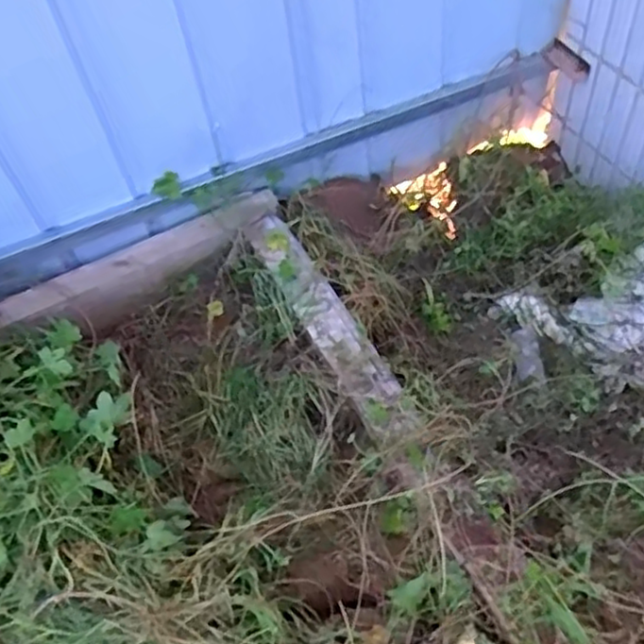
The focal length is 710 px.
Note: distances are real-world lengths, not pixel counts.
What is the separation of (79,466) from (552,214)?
3.686 feet

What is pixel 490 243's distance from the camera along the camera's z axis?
1.682 meters

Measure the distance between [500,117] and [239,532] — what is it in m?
1.196

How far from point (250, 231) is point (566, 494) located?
929 mm

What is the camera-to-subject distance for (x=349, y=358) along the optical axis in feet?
4.838

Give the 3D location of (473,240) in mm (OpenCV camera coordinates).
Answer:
(374, -200, 1730)

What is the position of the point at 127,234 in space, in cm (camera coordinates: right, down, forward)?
(-46.3, -20.8, 173.6)

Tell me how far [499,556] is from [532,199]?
83.3cm

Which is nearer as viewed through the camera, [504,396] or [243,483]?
[504,396]

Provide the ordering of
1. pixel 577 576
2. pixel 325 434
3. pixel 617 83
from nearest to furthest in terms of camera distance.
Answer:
1. pixel 577 576
2. pixel 325 434
3. pixel 617 83

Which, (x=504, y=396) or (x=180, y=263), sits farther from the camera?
(x=180, y=263)

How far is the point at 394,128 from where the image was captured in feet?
5.783

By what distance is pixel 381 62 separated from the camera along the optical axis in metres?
1.666

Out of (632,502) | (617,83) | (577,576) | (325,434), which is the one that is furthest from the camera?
(617,83)

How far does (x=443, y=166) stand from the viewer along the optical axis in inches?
75.90

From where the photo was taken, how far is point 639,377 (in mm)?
1526

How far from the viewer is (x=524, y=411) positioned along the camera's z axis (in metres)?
1.408

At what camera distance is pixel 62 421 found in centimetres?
134.8

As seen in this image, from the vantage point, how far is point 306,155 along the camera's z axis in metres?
1.751

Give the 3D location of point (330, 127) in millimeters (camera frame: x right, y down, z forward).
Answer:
(21, -467, 1727)

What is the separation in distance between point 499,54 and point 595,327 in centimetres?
71.2

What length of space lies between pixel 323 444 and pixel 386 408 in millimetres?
158
